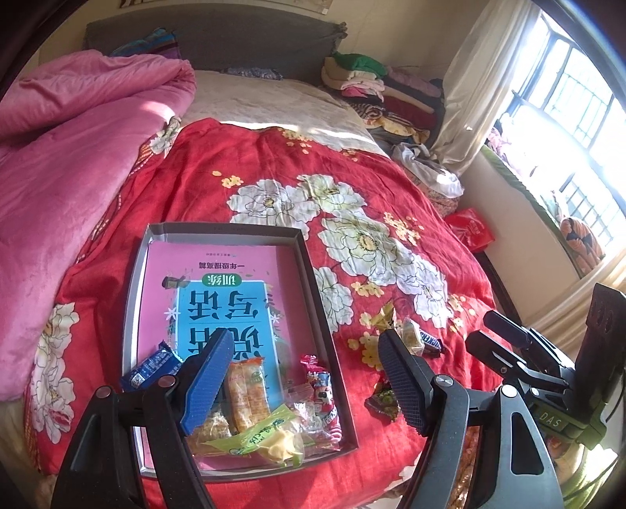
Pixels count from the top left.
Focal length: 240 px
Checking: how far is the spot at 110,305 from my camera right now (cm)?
22.0
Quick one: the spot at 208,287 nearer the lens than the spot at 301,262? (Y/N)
Y.
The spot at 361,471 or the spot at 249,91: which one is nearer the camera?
spot at 361,471
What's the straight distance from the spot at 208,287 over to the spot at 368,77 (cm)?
175.4
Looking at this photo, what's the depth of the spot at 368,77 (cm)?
125.8
